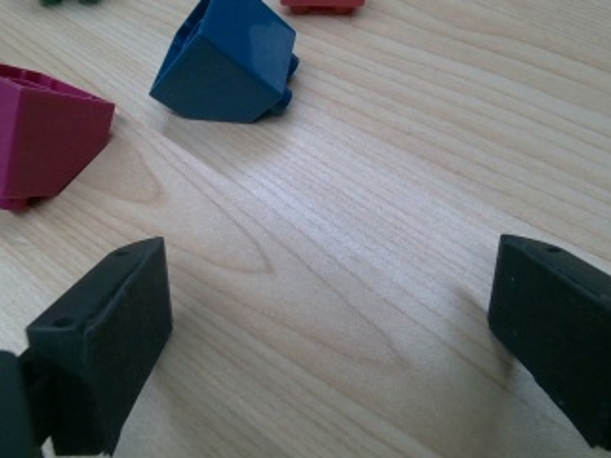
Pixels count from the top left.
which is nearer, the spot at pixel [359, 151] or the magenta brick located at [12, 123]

Between the spot at pixel [359, 151] and the magenta brick located at [12, 123], the one more in the foreground is the magenta brick located at [12, 123].

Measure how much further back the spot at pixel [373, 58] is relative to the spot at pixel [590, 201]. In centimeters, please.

Seen from the camera, the spot at pixel [373, 58] lies further off than the spot at pixel [590, 201] by about 2.8 cm.

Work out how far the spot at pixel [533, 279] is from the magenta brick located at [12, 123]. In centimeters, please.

The real-world distance between the spot at pixel [533, 279] and the magenta brick located at [12, 123] is approximately 12.1 cm.

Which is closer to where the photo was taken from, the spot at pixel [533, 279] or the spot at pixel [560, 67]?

Checking the spot at pixel [533, 279] against the spot at pixel [560, 67], the one with less depth is the spot at pixel [533, 279].

